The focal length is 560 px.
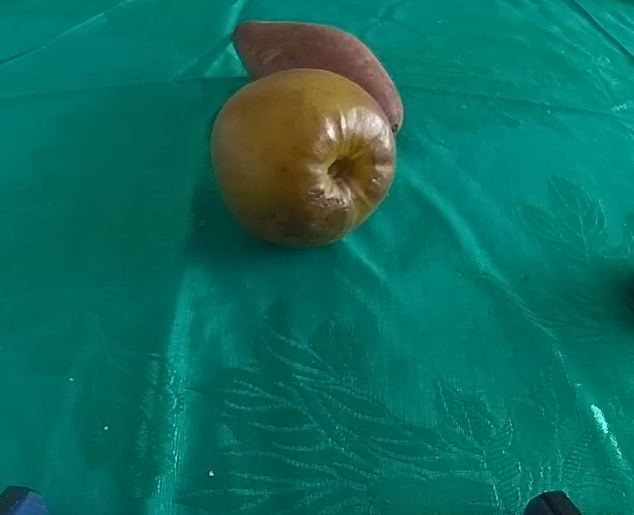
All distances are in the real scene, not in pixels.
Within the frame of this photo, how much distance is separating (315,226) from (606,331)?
0.086m

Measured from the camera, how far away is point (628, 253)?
166 millimetres

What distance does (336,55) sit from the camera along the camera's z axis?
174 millimetres

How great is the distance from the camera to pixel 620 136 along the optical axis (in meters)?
0.218

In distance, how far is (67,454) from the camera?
0.361 ft

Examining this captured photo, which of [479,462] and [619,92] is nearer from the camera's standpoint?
[479,462]

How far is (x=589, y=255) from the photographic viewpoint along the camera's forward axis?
0.535ft

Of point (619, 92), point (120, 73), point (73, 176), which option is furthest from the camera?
point (619, 92)

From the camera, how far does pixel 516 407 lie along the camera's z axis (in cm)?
12.5

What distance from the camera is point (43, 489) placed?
0.104 meters

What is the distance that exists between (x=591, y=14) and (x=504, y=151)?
231 mm

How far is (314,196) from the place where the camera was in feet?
0.437

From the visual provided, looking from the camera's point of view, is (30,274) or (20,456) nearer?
(20,456)

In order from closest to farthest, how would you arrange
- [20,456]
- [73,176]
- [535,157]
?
[20,456], [73,176], [535,157]

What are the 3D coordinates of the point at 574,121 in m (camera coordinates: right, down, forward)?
(0.111, -0.061, 0.221)

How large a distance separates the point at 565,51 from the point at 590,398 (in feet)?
0.733

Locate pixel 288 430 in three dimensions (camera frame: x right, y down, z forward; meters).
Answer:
(-0.006, 0.038, 0.118)

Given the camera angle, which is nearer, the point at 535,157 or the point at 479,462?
the point at 479,462

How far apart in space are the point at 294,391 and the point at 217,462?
0.024 metres

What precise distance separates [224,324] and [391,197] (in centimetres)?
6.9

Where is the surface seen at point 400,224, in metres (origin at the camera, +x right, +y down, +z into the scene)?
(0.025, -0.010, 0.166)

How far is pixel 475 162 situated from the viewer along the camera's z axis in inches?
7.53

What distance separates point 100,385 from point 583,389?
119mm
